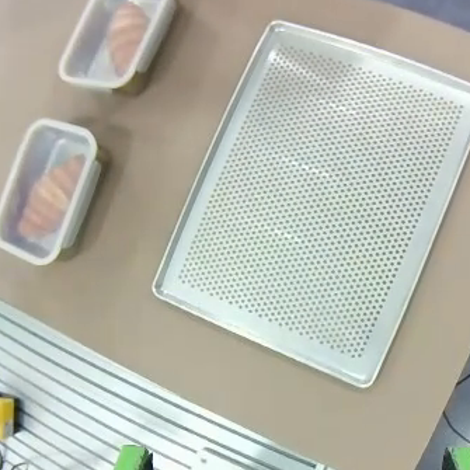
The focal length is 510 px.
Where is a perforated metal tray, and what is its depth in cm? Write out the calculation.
Location: (305, 232)
Edges: (210, 149), (431, 242)
Size in pixels = √((431 - 210)² + (242 - 149)²) = 240 px
Physical size ≈ 30.8 cm
Distance from the camera = focal length × physical size / size in pixels = 510 × 30.8 / 240 = 65.5 cm
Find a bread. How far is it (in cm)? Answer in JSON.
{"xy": [126, 28], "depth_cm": 65.5}
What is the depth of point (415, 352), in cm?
60.6
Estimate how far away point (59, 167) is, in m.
0.651
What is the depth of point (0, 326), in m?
0.852
